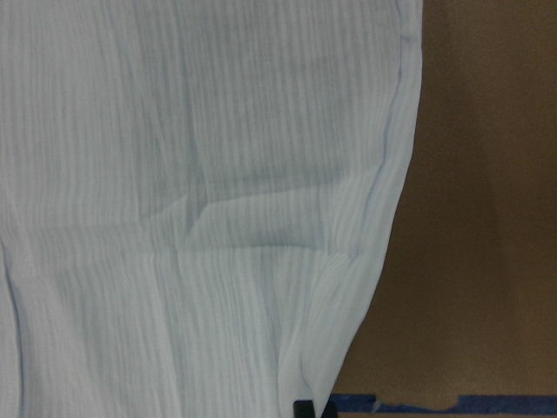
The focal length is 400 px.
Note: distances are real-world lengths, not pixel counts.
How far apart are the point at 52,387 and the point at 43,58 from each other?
0.195m

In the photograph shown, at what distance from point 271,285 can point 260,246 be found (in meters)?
0.022

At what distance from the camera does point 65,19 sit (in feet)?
0.758

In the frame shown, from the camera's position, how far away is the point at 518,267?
0.658 feet

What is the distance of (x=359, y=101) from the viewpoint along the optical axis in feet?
0.683

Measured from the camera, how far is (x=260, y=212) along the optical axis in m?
0.217

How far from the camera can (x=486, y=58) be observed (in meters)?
0.200

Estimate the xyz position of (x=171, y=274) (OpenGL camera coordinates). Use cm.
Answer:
(-6.0, -3.8, -22.6)

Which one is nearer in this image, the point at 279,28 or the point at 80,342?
the point at 279,28

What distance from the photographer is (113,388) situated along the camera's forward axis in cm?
23.4

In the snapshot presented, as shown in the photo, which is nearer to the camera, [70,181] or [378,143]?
[378,143]

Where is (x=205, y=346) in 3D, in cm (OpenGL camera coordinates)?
(-4.1, -7.7, -22.5)

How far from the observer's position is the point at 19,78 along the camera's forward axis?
0.772ft

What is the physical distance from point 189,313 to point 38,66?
16.8cm

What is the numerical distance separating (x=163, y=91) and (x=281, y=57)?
6.8cm

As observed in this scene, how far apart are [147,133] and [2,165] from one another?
0.304ft

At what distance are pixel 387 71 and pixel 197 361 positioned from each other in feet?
0.613

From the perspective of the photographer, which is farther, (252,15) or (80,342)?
(80,342)

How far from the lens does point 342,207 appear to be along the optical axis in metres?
0.210

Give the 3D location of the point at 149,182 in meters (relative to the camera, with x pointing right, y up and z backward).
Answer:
(-0.073, 0.014, -0.226)

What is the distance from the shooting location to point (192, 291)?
0.736 feet
